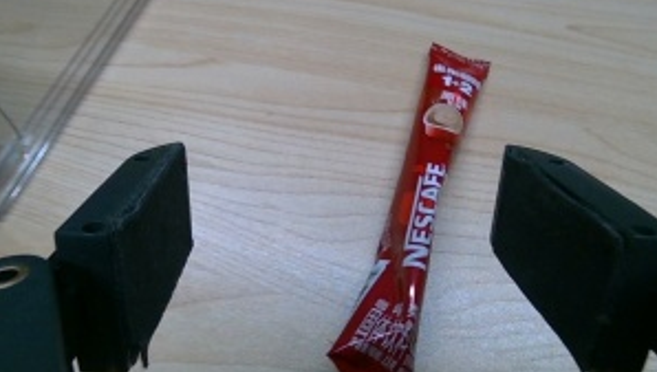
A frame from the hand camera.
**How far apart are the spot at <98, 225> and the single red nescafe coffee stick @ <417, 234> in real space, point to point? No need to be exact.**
10 centimetres.

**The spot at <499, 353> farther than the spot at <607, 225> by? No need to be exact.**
8 centimetres.

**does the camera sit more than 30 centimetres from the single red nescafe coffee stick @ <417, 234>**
No.

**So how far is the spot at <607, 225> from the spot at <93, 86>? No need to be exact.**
20 centimetres.

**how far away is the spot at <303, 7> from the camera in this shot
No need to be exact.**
23 centimetres.

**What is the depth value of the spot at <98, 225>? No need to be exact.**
7 centimetres.

